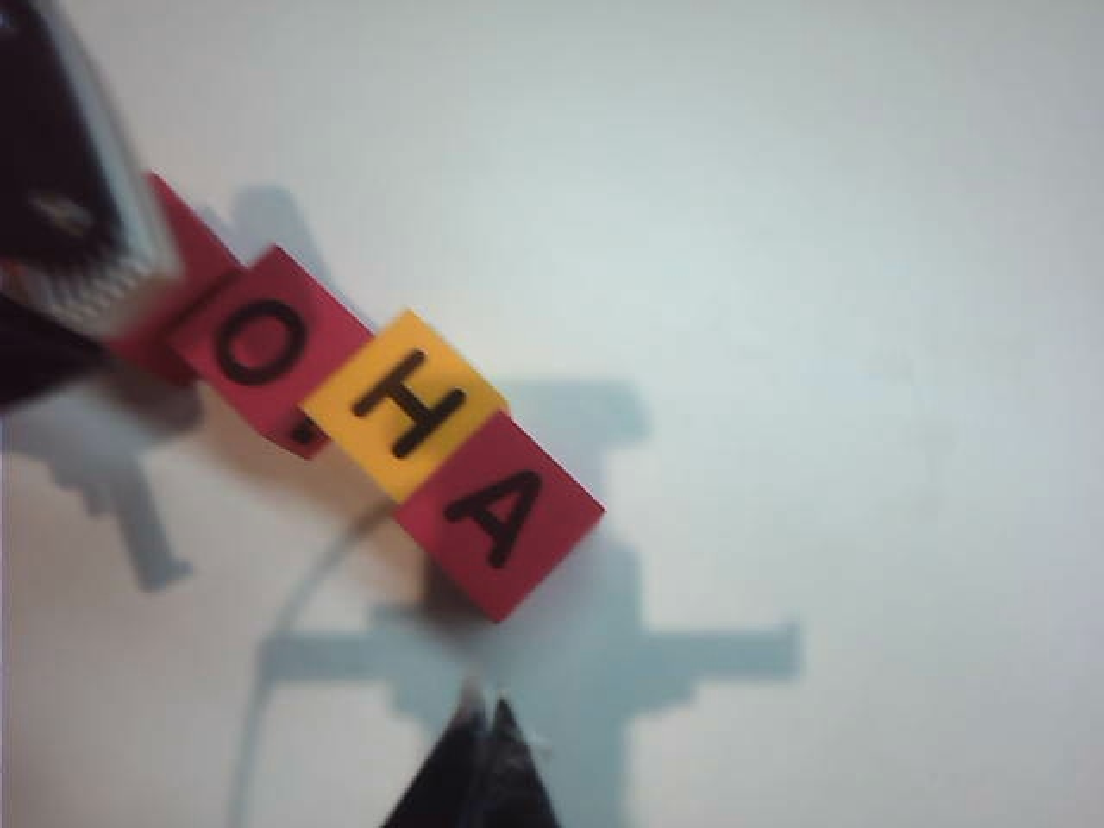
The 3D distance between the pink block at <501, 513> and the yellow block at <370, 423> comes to 5 centimetres.
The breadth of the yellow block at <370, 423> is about 5 centimetres.
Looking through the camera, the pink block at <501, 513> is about 26 centimetres away.
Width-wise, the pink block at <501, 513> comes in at 5 centimetres.
